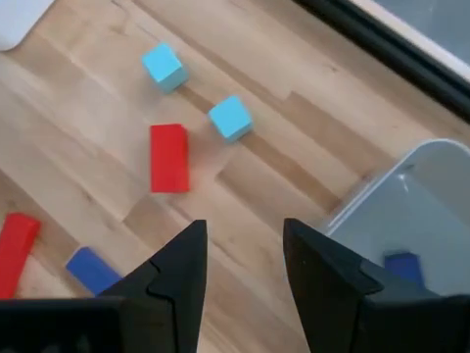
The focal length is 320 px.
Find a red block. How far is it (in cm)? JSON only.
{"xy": [20, 230], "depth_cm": 30.9}
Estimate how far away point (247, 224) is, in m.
0.30
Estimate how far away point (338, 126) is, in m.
0.30
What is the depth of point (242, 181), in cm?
30.6
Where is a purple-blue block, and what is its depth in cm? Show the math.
Position in the image: (87, 266)
Opposite edges: (82, 282), (102, 261)
Size in the image = √((102 − 82)² + (282 − 261)²) = 29 px
Actual size ≈ 2.8 cm
Distance from the camera = focal length × actual size ÷ size in the image = 320 × 2.8 ÷ 29 = 30.9 cm
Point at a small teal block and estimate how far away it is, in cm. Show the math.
Position in the image: (164, 65)
Opposite edges: (152, 49), (177, 86)
Size in the image = √((177 − 152)² + (86 − 49)²) = 45 px
Actual size ≈ 4.1 cm
Distance from the camera = focal length × actual size ÷ size in the image = 320 × 4.1 ÷ 45 = 29.2 cm
